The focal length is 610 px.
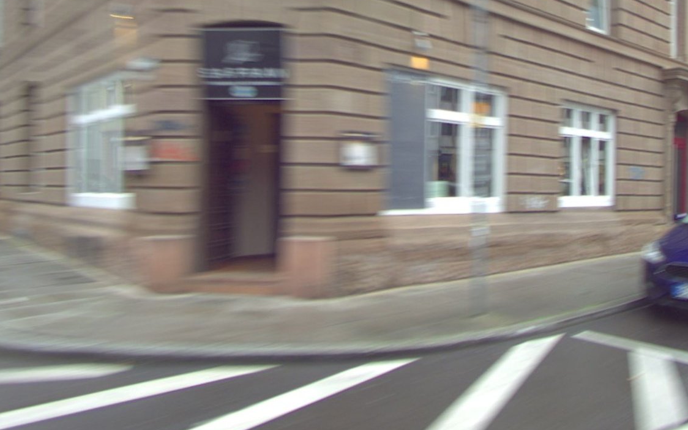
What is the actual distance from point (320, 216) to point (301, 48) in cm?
188

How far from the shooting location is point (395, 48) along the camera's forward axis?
757cm

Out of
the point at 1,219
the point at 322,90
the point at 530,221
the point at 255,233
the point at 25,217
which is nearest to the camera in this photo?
the point at 322,90

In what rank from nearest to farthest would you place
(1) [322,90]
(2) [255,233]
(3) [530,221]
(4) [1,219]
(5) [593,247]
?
1. (1) [322,90]
2. (2) [255,233]
3. (3) [530,221]
4. (5) [593,247]
5. (4) [1,219]

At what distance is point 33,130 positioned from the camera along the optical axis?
11.9m

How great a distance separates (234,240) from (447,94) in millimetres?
3833

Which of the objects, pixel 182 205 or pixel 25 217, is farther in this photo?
pixel 25 217

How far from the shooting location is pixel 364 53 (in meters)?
7.21

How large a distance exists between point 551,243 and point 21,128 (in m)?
10.2

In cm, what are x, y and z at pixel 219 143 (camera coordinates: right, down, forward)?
(-156, -86, 761)

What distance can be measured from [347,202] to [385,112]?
1221 mm

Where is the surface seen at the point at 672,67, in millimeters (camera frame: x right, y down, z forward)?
(6824, -2949, 12354)

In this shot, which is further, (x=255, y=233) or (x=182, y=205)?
(x=255, y=233)

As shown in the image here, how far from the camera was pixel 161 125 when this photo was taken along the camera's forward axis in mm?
7135

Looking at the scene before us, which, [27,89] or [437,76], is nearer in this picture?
[437,76]

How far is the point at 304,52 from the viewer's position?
6.95 meters

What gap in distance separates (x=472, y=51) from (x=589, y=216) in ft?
13.2

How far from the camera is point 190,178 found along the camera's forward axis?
7160 millimetres

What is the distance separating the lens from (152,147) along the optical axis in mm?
7205

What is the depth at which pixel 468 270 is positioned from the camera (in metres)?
8.46

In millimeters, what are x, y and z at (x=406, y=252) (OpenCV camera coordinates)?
(789, 447, 7646)

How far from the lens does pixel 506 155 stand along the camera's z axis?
9.23 metres

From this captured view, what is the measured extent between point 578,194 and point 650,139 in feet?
9.25
